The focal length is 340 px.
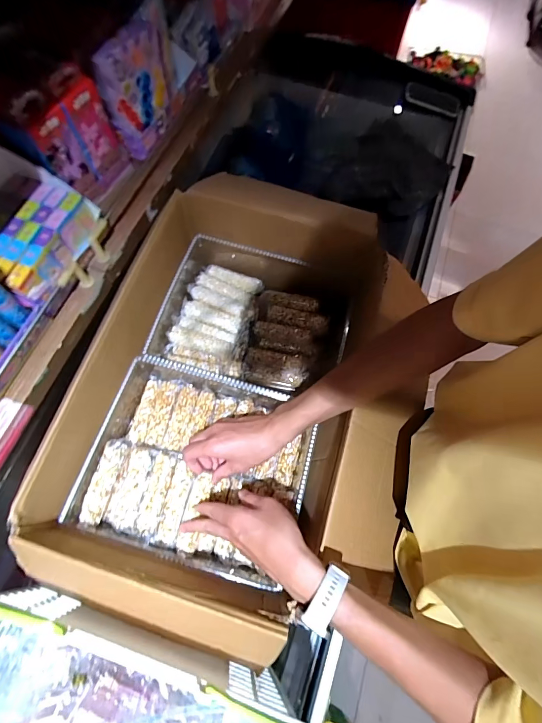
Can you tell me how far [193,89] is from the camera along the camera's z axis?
2.035 feet

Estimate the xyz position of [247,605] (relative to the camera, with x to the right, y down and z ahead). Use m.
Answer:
(-0.026, 0.261, 0.367)

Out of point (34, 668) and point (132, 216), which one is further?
point (132, 216)

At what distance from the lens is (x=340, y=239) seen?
0.539 metres

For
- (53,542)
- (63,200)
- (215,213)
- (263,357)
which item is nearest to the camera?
(53,542)

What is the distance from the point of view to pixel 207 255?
2.242 feet

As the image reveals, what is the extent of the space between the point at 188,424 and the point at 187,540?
0.532 feet

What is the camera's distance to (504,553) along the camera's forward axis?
28.7 centimetres

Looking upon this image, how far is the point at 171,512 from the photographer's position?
46.4 cm

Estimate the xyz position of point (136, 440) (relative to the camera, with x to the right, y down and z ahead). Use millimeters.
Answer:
(-210, 123, 535)

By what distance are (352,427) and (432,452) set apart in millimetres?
100

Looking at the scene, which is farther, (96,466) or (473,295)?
(96,466)

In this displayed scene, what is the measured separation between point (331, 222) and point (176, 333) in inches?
12.16

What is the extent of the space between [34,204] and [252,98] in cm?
110.1

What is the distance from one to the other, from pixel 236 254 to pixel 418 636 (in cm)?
60.2

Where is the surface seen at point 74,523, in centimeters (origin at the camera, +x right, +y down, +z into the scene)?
(-25.9, 21.3, 44.9)

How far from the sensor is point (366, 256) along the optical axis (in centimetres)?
53.9

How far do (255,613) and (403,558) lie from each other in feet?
0.677

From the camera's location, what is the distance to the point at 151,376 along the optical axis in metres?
0.568

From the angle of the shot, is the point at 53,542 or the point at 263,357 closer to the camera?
the point at 53,542

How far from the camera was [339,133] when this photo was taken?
1249mm

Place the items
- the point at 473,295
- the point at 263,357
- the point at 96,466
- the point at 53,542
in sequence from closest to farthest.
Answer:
the point at 473,295 → the point at 53,542 → the point at 96,466 → the point at 263,357

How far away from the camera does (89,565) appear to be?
35.7 centimetres
